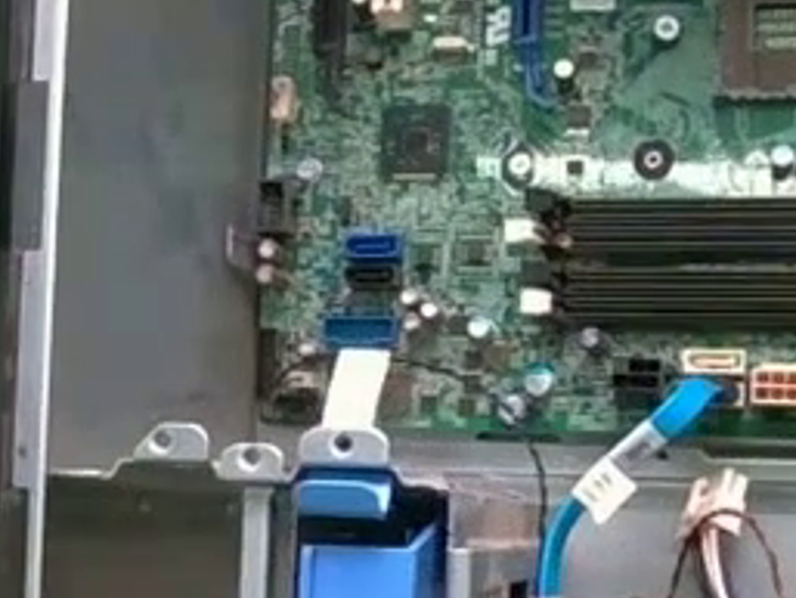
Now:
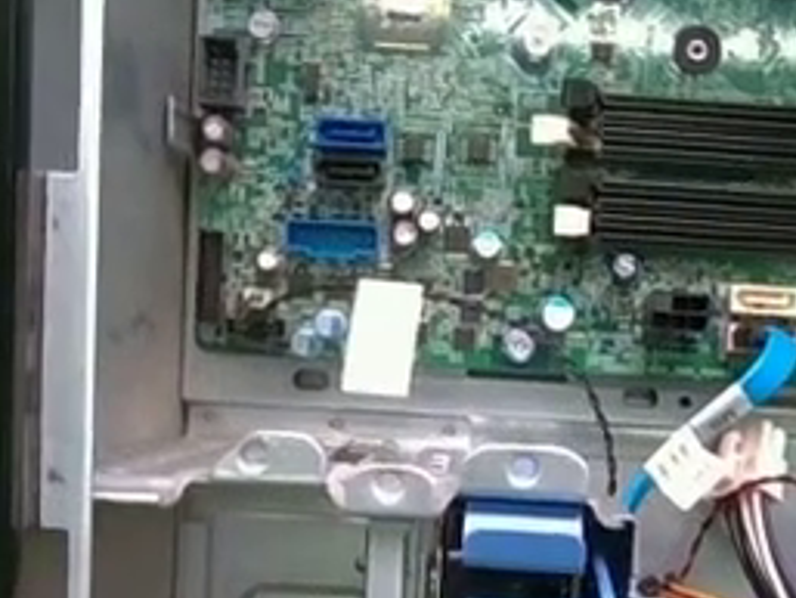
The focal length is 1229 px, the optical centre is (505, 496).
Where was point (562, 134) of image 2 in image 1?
[528, 233]
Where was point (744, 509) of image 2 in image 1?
[704, 544]
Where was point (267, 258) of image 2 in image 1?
[307, 347]
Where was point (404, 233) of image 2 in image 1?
[410, 321]
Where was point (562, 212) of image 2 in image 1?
[528, 294]
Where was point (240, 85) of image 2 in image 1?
[288, 215]
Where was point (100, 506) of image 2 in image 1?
[55, 477]
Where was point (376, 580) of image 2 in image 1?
[250, 535]
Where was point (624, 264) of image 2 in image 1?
[587, 336]
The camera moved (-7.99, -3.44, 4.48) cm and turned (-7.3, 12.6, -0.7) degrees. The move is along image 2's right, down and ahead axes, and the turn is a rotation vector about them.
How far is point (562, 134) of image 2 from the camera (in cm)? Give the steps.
In image 1: (528, 233)
Lens distortion: small
Without the rotation = (528, 233) rotated by (7.3, -12.6, 0.7) degrees = (254, 54)
Shift in x = 254 - 562 = -308 px
Pixels from centre = 254 - 505 = -251 px
Depth = (focal length * move right - pixels from centre * move ahead) / shift = (1229 * (-7.99) - (-251) * 4.48) / (-308) = (-9819.71 - (-1124.48)) / (-308) = -8695.23 / (-308) = 28.2 cm
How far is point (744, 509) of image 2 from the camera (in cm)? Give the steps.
In image 1: (704, 544)
Lens distortion: small
Without the rotation = (704, 544) rotated by (7.3, -12.6, 0.7) degrees = (432, 388)
Shift in x = 432 - 744 = -312 px
Pixels from centre = 432 - 505 = -73 px
Depth = (focal length * move right - pixels from centre * move ahead) / shift = (1229 * (-7.99) - (-73) * 4.48) / (-312) = (-9819.71 - (-327.04)) / (-312) = -9492.67 / (-312) = 30.4 cm
